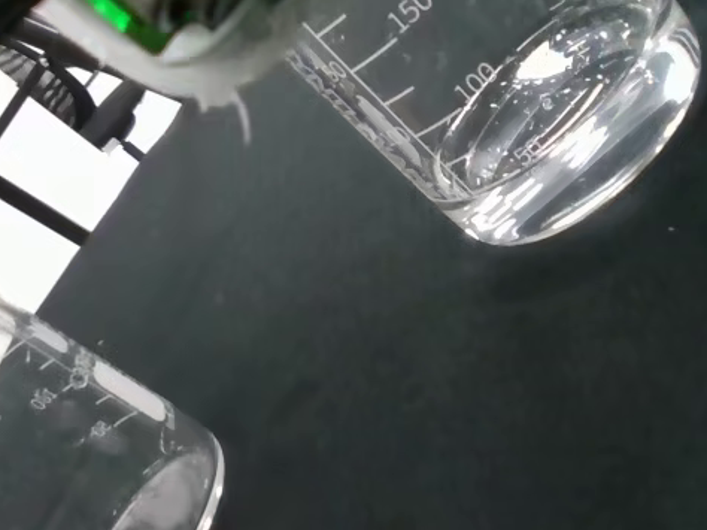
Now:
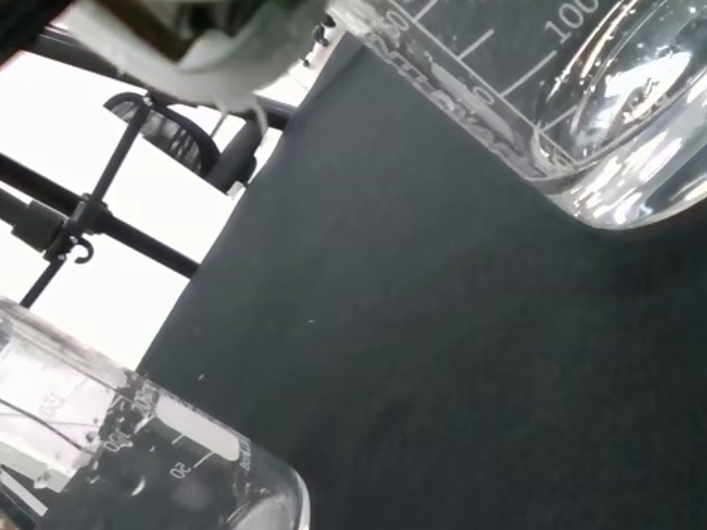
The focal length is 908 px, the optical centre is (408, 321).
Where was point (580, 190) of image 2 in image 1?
[469, 211]
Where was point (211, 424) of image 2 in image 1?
[138, 387]
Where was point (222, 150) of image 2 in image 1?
[99, 103]
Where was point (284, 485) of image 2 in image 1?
[201, 445]
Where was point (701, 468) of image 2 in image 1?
[552, 435]
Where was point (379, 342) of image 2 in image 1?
[287, 324]
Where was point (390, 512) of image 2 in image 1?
[299, 469]
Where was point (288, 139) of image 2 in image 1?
[186, 116]
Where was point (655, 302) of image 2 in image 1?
[526, 307]
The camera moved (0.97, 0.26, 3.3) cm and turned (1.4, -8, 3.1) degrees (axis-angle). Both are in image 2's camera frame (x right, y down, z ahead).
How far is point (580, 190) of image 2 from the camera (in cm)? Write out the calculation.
Same point in image 1: (469, 211)
Lens distortion: small
Corrected for the turn = (469, 211) rotated by (-1.4, 8, -3.1) degrees = (592, 225)
Parallax in y = 225 - 190 = 35 px
Pixels from centre = 225 - 321 = -96 px
Depth = (focal length · move down - pixels from centre · move ahead) / parallax = (908 · 0.26 - (-96) · 3.3) / 35 = (236.08 - (-316.8)) / 35 = 552.88 / 35 = 15.8 cm
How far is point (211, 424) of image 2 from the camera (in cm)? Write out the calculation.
Same point in image 1: (138, 387)
Lens distortion: small
Corrected for the turn = (138, 387) rotated by (-1.4, 8, -3.1) degrees = (275, 418)
Parallax in x = 275 - 211 = 64 px
Pixels from centre = 275 - 408 = -133 px
Depth = (focal length · move right - pixels from centre · move ahead) / parallax = (908 · 0.97 - (-133) · 3.3) / 64 = (880.76 - (-438.9)) / 64 = 1319.66 / 64 = 20.6 cm
